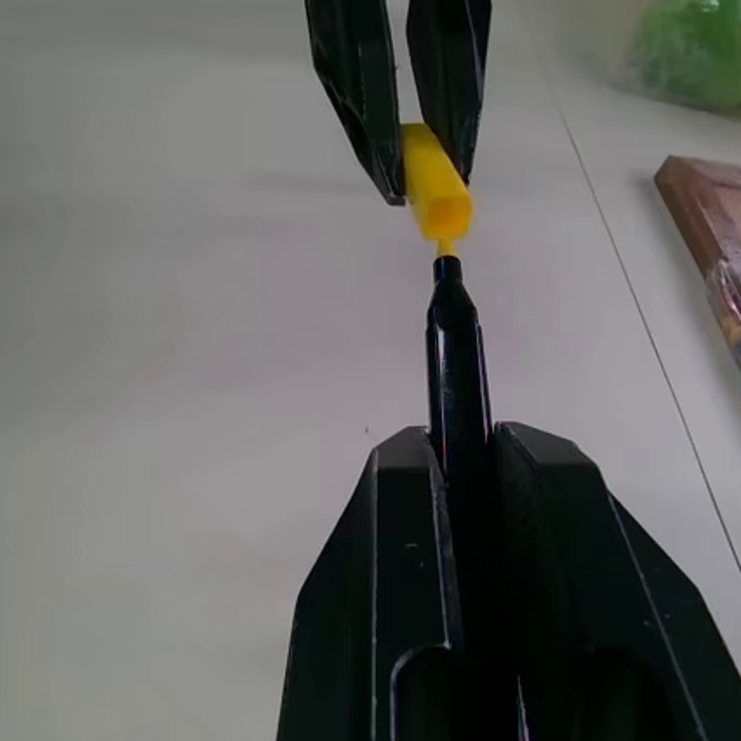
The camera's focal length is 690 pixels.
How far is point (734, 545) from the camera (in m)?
0.271
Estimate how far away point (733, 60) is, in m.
0.436
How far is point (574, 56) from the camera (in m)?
0.476
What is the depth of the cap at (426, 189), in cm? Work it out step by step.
Actual span: about 1.1 cm
Edge pixels: (408, 197), (459, 176)
Apparent span = sqrt((459 - 408)^2 + (197 - 176)^2) = 55 px
Distance = focal length * actual span / apparent span = 690 * 1.1 / 55 = 13.8 cm
